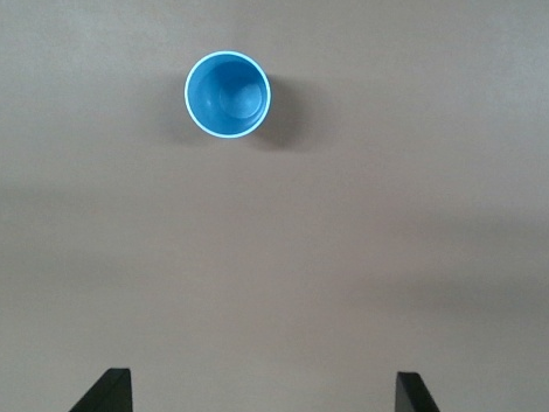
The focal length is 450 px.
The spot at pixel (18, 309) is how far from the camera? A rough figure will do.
Approx. 24 inches

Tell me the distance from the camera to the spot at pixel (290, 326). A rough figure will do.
Approx. 23 inches

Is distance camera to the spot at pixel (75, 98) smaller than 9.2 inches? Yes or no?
No

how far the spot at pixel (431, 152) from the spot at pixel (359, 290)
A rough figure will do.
Approx. 8 inches

